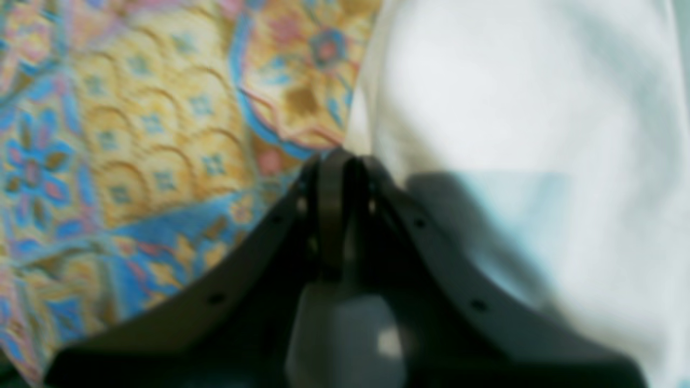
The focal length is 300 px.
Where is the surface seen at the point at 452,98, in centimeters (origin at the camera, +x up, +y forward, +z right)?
(3.5, 10.7, 3.9)

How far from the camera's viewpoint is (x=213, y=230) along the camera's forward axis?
15.1 centimetres

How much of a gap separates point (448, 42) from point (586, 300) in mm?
104

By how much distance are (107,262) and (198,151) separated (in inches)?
3.46

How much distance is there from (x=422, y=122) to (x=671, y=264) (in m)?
0.097

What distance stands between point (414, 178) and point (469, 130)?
2.6 cm

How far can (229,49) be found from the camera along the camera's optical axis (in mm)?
138

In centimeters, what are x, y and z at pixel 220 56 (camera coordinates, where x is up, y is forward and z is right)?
(6.5, 13.9, -5.9)

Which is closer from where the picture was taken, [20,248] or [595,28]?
[595,28]

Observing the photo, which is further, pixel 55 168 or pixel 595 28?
pixel 55 168

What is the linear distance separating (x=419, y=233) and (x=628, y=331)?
0.090 metres

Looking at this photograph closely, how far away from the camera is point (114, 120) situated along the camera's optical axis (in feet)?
0.513

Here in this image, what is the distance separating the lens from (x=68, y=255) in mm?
171

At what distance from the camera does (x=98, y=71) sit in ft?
0.509

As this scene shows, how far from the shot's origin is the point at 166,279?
0.525 ft

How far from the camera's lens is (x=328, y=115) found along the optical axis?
132 millimetres

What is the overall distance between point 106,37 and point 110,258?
119 millimetres

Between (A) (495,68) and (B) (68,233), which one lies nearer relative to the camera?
(A) (495,68)

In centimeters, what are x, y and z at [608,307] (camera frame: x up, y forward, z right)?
(-3.9, 10.2, 9.2)

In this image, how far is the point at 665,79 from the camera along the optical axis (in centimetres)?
10.3

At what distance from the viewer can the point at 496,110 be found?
10.5cm
